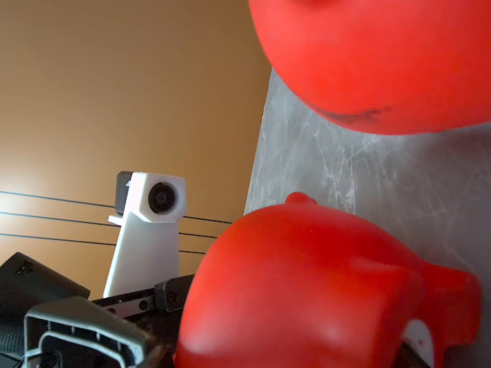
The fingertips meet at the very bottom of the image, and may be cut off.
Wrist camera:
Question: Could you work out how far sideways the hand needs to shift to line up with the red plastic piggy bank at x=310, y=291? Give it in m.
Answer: 0.007m to the right

